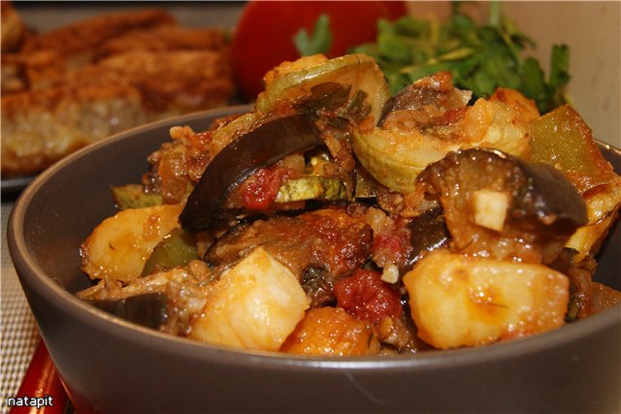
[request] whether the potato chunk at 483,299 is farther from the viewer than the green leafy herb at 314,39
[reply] Nope.
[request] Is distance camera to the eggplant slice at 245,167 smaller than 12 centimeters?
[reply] Nope.
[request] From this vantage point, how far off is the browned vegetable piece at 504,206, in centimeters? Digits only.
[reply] 25.3
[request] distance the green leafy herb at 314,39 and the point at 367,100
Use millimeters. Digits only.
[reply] 254
